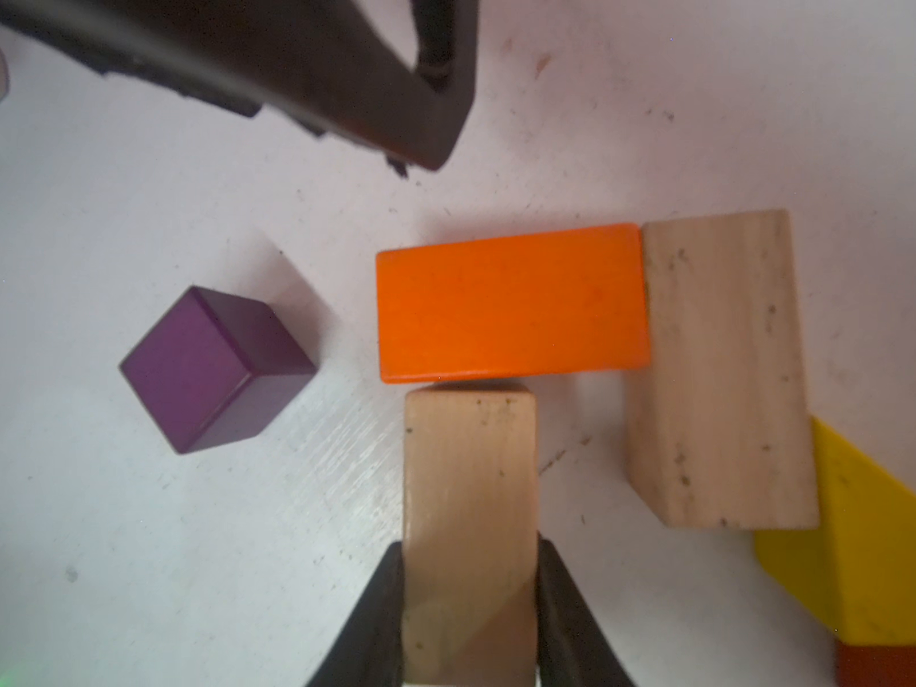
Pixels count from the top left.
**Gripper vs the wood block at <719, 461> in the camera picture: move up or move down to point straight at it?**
Up, in the camera frame.

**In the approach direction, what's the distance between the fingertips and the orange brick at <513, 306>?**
Around 0.7 inches forward.

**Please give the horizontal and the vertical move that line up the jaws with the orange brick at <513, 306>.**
Jog 0.3 inches to the right and 2.2 inches up.

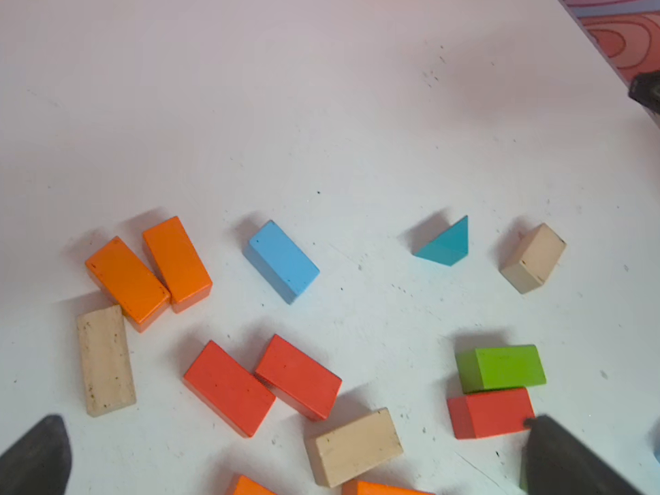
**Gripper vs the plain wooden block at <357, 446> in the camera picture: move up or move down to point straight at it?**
Down, in the camera frame.

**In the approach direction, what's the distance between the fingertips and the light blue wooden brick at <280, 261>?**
Around 9.4 inches forward.

